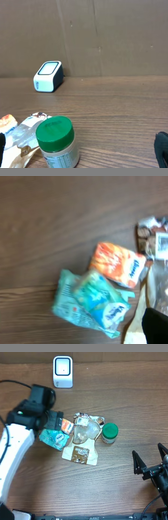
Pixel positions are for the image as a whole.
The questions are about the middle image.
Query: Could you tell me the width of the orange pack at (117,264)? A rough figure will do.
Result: 53 millimetres
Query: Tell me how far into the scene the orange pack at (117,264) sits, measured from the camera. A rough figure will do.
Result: 234 millimetres
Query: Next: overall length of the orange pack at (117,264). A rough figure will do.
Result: 76 millimetres
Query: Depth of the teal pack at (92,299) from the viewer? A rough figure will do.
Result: 210 millimetres
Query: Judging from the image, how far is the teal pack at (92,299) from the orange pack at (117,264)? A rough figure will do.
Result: 69 millimetres
